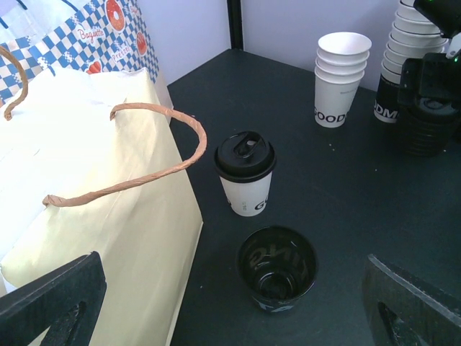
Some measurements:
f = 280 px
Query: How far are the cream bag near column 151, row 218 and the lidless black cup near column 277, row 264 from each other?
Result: 19.7 centimetres.
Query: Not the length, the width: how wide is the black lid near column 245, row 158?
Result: 7.9 centimetres.
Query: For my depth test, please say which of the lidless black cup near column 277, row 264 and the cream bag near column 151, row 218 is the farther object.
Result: The lidless black cup.
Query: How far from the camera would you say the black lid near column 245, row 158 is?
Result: 37.2 centimetres.
